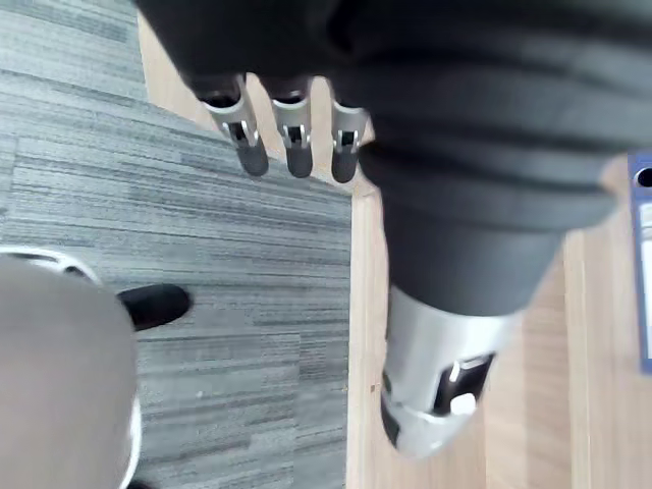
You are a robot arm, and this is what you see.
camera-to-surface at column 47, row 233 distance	469 mm
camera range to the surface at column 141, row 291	494 mm
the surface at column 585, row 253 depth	325 mm
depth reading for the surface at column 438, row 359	91 mm
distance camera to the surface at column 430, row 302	84 mm
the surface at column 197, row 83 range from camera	109 mm
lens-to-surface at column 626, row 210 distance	378 mm
